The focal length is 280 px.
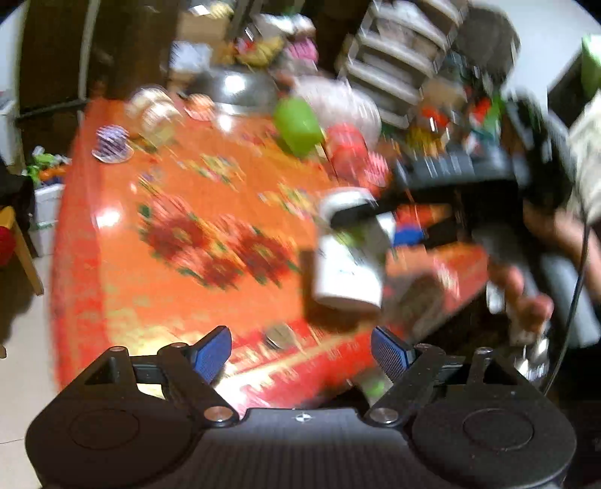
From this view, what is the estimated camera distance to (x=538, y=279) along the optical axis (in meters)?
0.14

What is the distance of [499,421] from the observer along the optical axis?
1.82 inches

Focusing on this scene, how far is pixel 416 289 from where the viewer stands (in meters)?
0.30

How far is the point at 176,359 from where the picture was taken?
88mm

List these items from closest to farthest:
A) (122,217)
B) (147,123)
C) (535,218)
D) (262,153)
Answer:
(535,218) < (122,217) < (147,123) < (262,153)

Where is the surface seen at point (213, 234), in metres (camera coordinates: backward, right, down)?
(-0.250, -0.080, -0.029)

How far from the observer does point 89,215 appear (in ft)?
0.69

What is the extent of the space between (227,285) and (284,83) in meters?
0.73

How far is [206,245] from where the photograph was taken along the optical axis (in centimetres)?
23.9

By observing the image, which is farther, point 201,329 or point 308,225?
point 308,225

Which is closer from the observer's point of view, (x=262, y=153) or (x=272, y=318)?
(x=272, y=318)

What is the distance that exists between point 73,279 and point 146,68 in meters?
0.47

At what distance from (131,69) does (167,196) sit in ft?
1.24

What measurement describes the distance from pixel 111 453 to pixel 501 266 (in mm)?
216

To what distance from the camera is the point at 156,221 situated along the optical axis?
0.772 ft

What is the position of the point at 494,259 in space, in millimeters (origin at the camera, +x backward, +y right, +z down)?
(-162, 136, -5)

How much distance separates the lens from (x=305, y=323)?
22.3 centimetres

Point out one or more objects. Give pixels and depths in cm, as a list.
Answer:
- cup [349,263]: 19.8 cm
